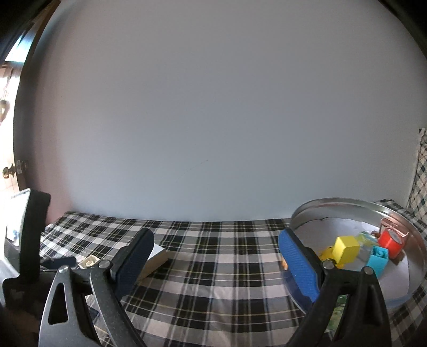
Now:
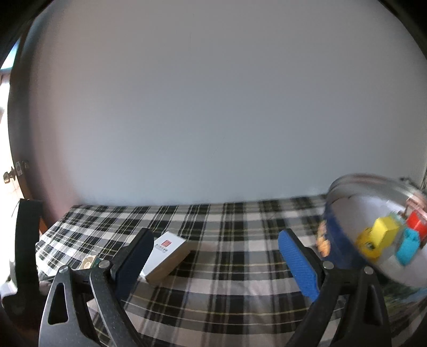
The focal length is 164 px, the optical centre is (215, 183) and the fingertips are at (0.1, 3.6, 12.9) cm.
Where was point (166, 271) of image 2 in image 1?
[145, 273]
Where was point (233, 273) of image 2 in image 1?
[202, 279]
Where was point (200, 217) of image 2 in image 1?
[180, 232]
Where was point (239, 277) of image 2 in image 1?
[206, 283]
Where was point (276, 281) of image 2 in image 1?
[239, 289]
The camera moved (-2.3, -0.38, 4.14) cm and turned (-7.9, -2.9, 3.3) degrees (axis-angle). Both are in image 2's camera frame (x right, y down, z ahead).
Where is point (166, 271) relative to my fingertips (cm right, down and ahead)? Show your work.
Same point in image 1: (145, 273)
Lens distortion: too large to triangulate
Depth ~ 18.0 cm
Right of the camera ~ -6.2 cm
Down from the camera ~ 11.1 cm
From the fingertips = (right, down, depth) - fingertips = (-6.2, 11.1, 18.0) - (0.1, 3.6, 12.9) = (-6.3, 7.5, 5.1) cm
Between the fingers? no
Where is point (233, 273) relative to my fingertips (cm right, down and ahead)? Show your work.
Same point in image 1: (202, 279)
Lens distortion: too large to triangulate
Depth ~ 18.1 cm
Right of the camera ~ 2.3 cm
Down from the camera ~ 11.1 cm
From the fingertips = (right, down, depth) - fingertips = (2.3, 11.1, 18.1) - (0.1, 3.6, 12.9) = (2.2, 7.5, 5.2) cm
Between the fingers? no
